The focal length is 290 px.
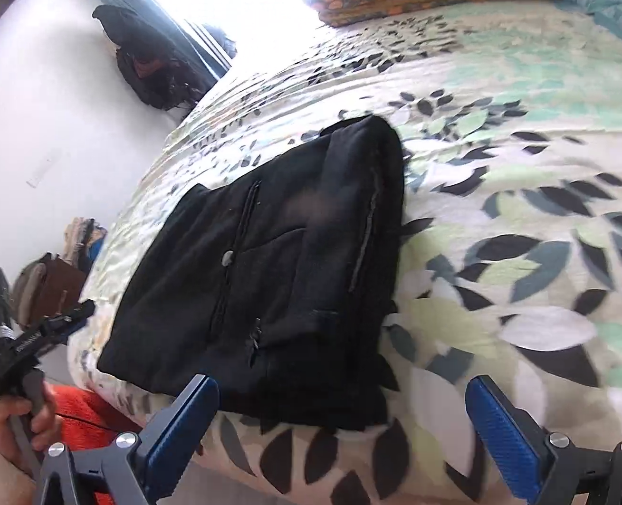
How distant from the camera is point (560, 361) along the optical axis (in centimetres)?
9.9

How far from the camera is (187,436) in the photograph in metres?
0.08

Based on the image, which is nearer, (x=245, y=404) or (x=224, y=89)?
(x=245, y=404)

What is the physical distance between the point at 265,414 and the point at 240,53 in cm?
359.4

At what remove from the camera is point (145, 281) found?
28.3cm

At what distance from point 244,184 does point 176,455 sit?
206 millimetres

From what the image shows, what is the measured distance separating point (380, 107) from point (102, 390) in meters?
0.55

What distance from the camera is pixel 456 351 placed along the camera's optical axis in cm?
13.1

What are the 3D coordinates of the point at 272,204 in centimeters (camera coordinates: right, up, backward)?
(-2.5, 3.1, -18.6)

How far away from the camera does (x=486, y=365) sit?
0.12 m

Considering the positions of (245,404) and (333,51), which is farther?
(333,51)

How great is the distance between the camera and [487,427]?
76mm

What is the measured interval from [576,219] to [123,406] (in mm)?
472

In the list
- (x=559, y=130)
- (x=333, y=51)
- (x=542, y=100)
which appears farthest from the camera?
(x=333, y=51)

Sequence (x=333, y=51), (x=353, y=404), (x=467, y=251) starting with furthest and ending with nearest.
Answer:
(x=333, y=51)
(x=467, y=251)
(x=353, y=404)

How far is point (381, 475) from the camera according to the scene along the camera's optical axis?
117mm

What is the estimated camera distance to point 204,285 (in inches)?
7.85

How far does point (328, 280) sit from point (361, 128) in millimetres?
97

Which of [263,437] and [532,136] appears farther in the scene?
[532,136]

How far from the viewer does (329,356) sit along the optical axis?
10.5 cm

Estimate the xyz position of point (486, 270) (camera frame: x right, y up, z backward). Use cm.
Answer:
(10.2, -0.8, -14.9)

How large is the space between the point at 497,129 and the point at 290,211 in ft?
0.72

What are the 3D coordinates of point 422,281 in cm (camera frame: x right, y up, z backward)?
(6.6, -1.6, -16.5)
